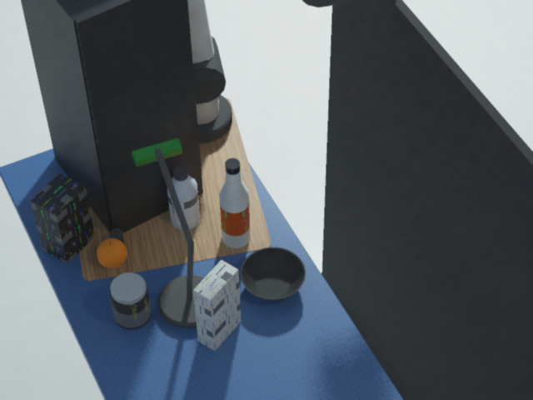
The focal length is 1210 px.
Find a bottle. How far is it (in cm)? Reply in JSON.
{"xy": [186, 197], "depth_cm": 247.2}
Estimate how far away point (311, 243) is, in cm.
371.9
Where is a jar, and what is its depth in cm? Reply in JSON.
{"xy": [130, 301], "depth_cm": 231.5}
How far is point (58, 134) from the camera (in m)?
2.550
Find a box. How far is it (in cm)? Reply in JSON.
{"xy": [217, 305], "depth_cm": 226.4}
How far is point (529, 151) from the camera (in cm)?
223.1
